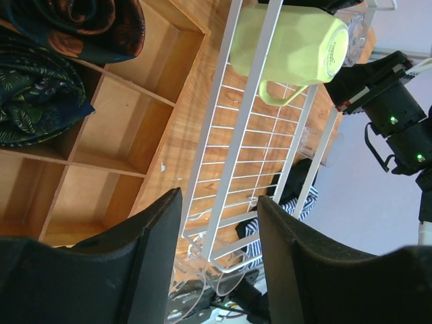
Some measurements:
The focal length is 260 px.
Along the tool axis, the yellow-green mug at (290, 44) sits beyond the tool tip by 173mm.
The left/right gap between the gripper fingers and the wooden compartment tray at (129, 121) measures 106mm to the left.
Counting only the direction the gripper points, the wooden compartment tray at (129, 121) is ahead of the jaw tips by 144mm.
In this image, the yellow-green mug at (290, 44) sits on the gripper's right.
